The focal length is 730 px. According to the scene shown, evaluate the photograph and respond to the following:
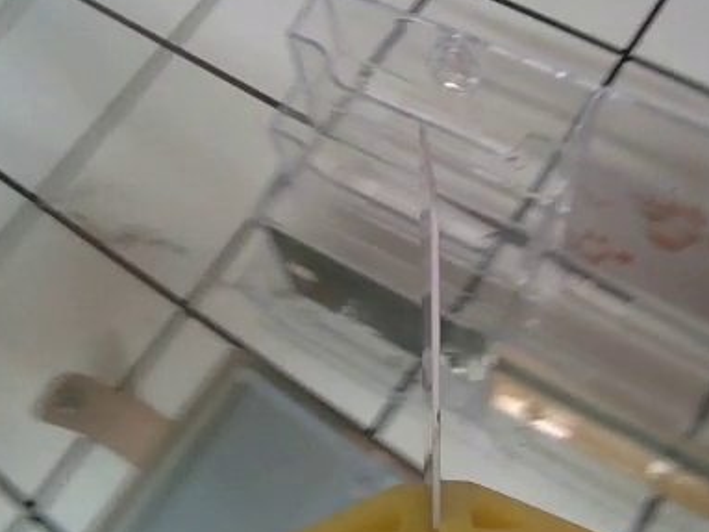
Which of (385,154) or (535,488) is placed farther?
(385,154)

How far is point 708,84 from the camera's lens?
0.986 ft

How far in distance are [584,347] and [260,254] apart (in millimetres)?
142

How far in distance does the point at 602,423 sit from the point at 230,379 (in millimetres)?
147

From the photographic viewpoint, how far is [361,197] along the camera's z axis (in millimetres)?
320

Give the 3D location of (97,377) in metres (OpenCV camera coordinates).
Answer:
(-0.108, 0.047, 0.320)

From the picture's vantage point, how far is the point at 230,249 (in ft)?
1.07

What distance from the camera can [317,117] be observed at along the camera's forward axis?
1.115 feet

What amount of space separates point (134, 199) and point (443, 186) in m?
0.14

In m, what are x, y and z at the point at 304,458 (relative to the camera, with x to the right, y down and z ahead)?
(-0.018, 0.072, 0.276)

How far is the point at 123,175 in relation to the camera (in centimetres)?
35.4

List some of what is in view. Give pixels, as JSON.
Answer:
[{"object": "clear tray", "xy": [617, 275]}, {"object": "thin pale credit card", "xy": [432, 330]}]

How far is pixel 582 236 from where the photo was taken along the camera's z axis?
8.85 inches

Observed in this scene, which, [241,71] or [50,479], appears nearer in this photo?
[50,479]

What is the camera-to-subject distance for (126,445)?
30.4 cm

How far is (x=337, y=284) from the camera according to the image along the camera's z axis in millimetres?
276

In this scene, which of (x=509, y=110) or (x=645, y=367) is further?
(x=509, y=110)

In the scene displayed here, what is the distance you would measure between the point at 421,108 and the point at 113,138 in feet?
0.49
